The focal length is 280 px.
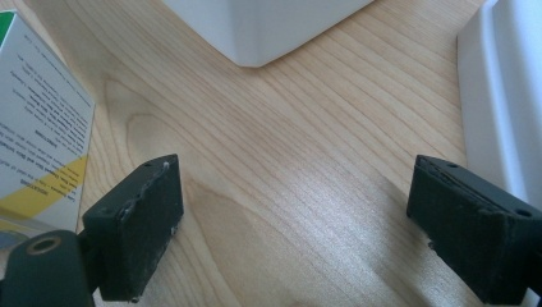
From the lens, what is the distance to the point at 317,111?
125 mm

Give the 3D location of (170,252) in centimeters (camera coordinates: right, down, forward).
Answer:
(-3.5, 3.5, 9.7)

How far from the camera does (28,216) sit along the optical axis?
0.082 m

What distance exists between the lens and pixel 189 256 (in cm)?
9.6

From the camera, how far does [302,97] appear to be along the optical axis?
12.8 cm

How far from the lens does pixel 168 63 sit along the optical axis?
13.9cm

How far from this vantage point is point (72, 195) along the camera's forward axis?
101mm

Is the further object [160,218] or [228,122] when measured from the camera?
[228,122]

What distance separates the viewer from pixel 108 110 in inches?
4.96

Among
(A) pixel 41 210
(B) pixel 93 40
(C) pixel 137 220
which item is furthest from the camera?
(B) pixel 93 40

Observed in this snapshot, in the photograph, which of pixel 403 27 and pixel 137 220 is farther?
pixel 403 27

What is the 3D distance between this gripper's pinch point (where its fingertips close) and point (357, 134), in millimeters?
32

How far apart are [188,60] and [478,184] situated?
0.130m

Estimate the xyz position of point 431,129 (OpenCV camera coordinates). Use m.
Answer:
(0.070, -0.010, 0.120)

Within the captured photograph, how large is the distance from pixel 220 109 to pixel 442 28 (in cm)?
12.8

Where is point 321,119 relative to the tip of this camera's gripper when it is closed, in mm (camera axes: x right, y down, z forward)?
(14, -21, 10)

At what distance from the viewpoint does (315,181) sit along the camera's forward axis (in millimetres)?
109

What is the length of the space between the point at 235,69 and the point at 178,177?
7.0 cm

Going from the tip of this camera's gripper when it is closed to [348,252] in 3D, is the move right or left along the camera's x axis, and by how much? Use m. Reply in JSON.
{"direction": "right", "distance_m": 0.018}

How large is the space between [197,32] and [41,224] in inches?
4.32

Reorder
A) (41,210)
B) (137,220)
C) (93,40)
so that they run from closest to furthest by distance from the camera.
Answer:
(137,220), (41,210), (93,40)

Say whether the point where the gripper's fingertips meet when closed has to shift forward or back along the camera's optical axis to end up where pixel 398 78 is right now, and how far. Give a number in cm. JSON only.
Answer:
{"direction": "forward", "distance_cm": 2.1}

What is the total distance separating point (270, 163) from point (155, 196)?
1.99 inches

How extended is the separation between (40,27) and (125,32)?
0.049 metres

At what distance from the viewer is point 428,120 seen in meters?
0.122

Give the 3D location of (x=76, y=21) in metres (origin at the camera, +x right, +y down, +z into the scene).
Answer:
(-0.110, -0.075, 0.156)

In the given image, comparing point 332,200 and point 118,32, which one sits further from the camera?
point 118,32
